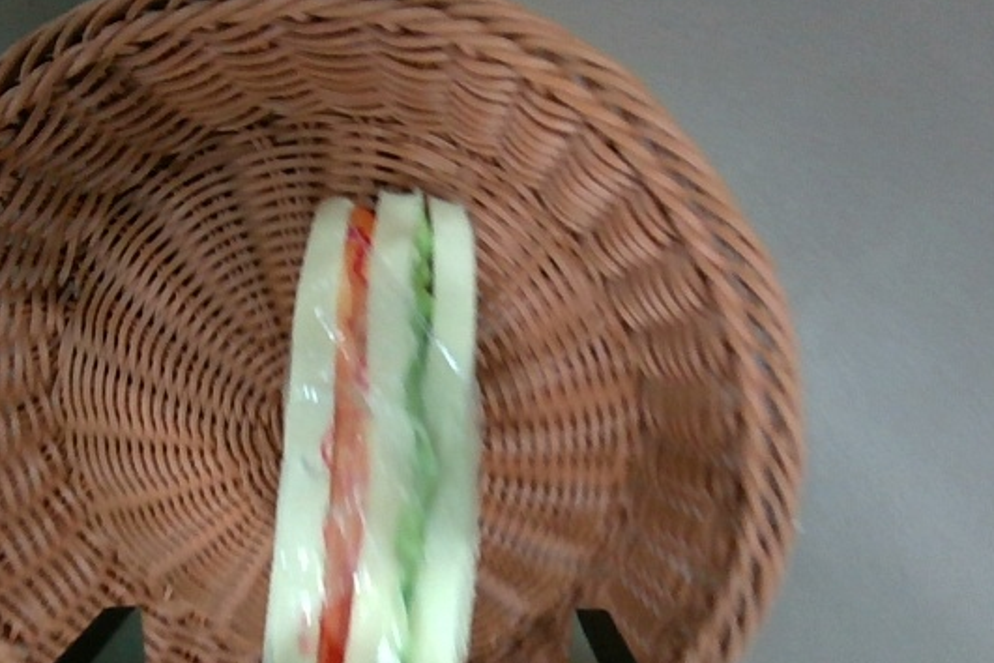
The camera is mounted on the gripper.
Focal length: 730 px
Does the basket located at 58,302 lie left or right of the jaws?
Left
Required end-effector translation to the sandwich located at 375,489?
Right by 0.2 centimetres, then up by 2.4 centimetres, then forward by 1.9 centimetres
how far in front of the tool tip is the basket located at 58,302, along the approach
11.6 centimetres
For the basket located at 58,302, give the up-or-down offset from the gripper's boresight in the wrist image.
Up by 6.5 centimetres
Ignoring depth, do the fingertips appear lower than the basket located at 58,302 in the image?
Yes
